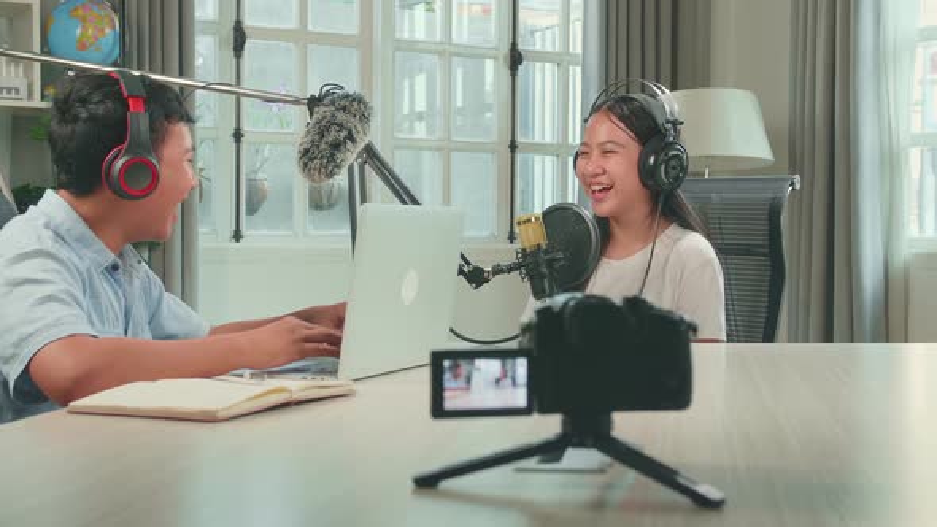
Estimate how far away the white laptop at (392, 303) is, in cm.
133.7
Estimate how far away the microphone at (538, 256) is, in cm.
152.6
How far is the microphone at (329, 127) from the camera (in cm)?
161.9
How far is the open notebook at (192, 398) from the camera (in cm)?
100.5
